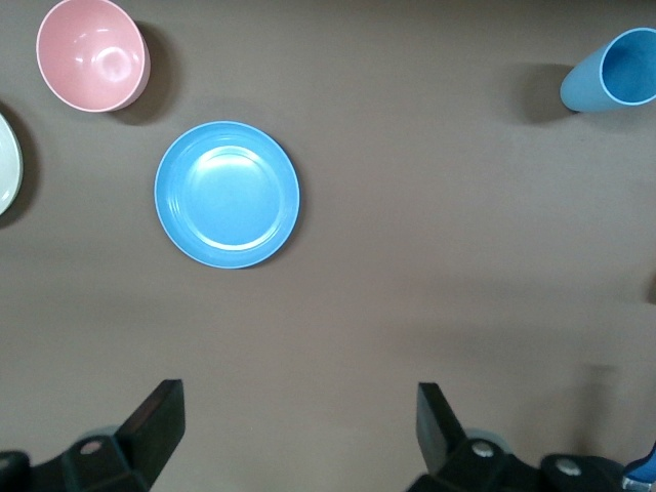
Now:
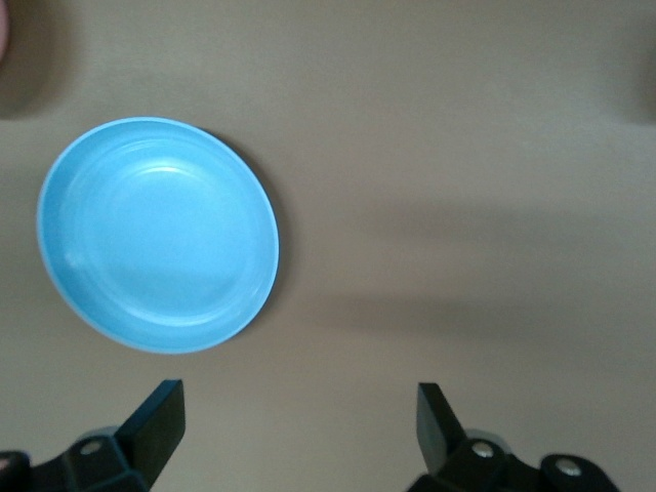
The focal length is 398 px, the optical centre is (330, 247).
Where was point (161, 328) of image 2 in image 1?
[222, 254]
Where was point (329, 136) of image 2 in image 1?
[329, 134]
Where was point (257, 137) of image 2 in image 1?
[286, 135]
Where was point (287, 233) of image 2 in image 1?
[303, 193]
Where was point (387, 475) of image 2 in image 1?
[369, 363]
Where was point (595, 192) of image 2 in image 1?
[490, 166]
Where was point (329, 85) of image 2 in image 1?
[329, 104]
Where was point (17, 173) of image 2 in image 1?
[140, 157]
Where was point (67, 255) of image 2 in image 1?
[168, 203]
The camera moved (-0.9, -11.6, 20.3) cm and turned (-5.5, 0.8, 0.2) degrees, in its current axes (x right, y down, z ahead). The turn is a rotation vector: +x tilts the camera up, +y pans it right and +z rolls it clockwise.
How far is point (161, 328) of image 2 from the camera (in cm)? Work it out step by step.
In image 1: (222, 254)
Lens distortion: small
With the camera's turn undone = (222, 254) rotated by (5.5, -0.8, -0.2) degrees = (216, 216)
Disparity in y = 216 − 328 = -112 px
Pixels from centre = 216 − 247 = -31 px
Depth = (focal length × move down − pixels from centre × move ahead) ÷ disparity = (398 × (-11.6) − (-31) × 20.3) ÷ (-112) = (-4616.8 − (-629.3)) ÷ (-112) = -3987.5 ÷ (-112) = 35.6 cm
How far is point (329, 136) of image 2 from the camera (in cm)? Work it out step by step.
In image 1: (329, 134)
Lens distortion: small
With the camera's turn undone = (329, 134) rotated by (5.5, -0.8, -0.2) degrees = (323, 91)
Disparity in y = 91 − 136 = -45 px
Pixels from centre = 91 − 247 = -156 px
Depth = (focal length × move down − pixels from centre × move ahead) ÷ disparity = (398 × (-11.6) − (-156) × 20.3) ÷ (-45) = (-4616.8 − (-3166.8)) ÷ (-45) = -1450 ÷ (-45) = 32.2 cm
